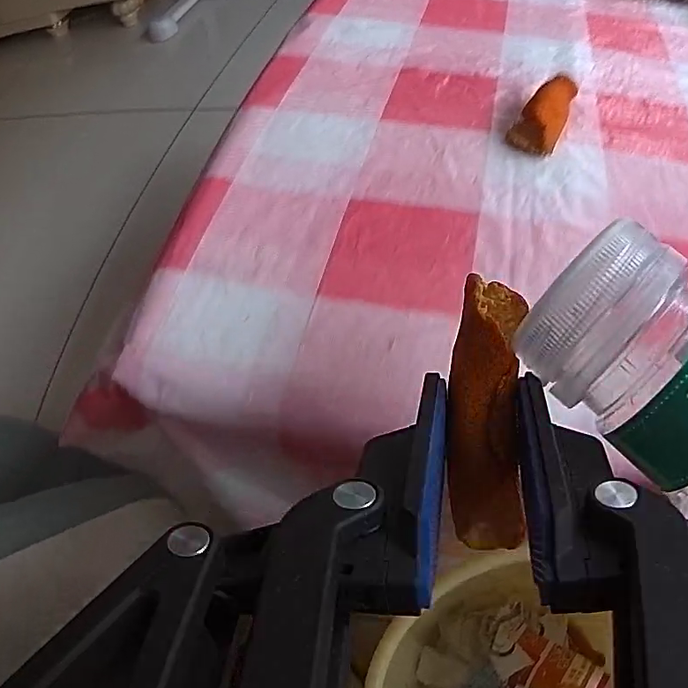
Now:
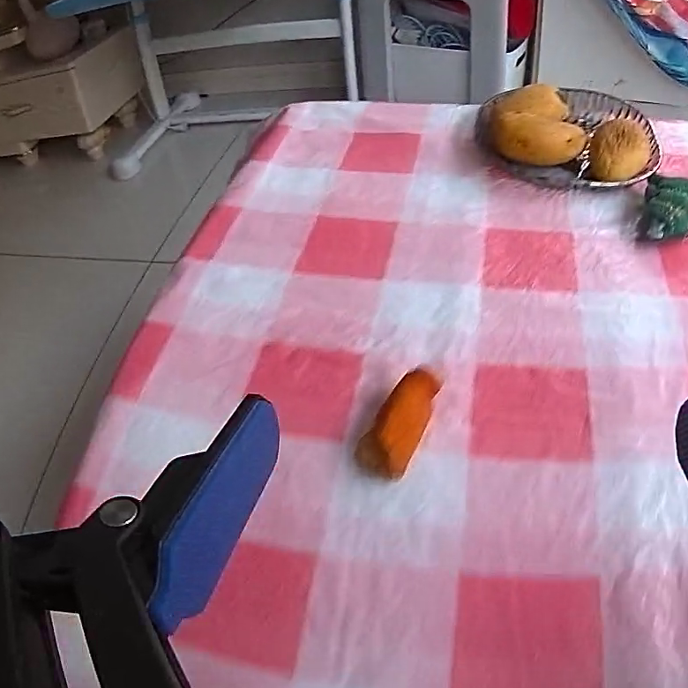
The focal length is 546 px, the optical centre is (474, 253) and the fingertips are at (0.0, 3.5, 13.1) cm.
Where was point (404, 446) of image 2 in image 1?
[554, 127]
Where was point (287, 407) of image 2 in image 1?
[432, 108]
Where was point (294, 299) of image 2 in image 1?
[424, 41]
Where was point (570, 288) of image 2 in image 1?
[663, 57]
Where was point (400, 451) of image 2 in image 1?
[551, 130]
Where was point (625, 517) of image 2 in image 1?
out of view
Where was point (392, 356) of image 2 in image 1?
[523, 80]
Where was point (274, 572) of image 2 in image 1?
[438, 227]
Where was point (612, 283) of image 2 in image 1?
out of view
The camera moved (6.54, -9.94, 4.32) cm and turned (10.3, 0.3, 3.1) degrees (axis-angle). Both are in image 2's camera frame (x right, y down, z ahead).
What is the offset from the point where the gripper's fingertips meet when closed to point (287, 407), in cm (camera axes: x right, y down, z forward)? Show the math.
In image 1: (432, 108)
Lens distortion: too large to triangulate
Depth ~ 24.8 cm
Right of the camera ~ -9.1 cm
Down from the camera ~ 7.5 cm
From the fingertips = (right, down, depth) - fingertips = (-9.1, 7.5, 24.8) - (0.0, 3.5, 13.1) = (-9.1, 4.0, 11.7) cm
Is that point where the fingertips would close? no
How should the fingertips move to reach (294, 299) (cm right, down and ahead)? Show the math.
In image 1: (424, 41)
Lens distortion: too large to triangulate
Depth ~ 30.4 cm
Right of the camera ~ -10.5 cm
Down from the camera ~ 2.7 cm
From the fingertips = (right, down, depth) - fingertips = (-10.5, 2.7, 30.4) - (0.0, 3.5, 13.1) = (-10.5, -0.8, 17.3) cm
Is that point where the fingertips would close? no
